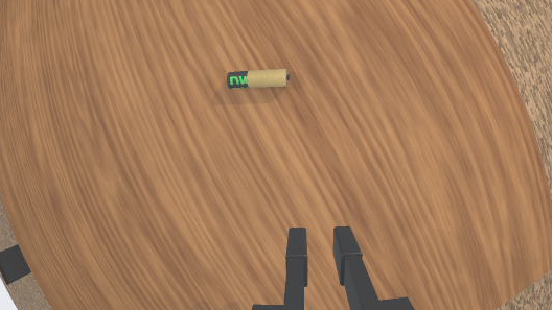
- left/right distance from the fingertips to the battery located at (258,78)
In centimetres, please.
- left 4.5 centimetres
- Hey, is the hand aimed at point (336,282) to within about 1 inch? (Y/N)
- N
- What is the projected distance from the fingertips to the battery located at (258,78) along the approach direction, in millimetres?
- about 69 millimetres
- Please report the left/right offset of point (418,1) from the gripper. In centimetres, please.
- right 9.2 centimetres
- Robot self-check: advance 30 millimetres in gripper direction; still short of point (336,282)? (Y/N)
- Y
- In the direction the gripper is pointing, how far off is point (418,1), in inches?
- about 2.7 inches
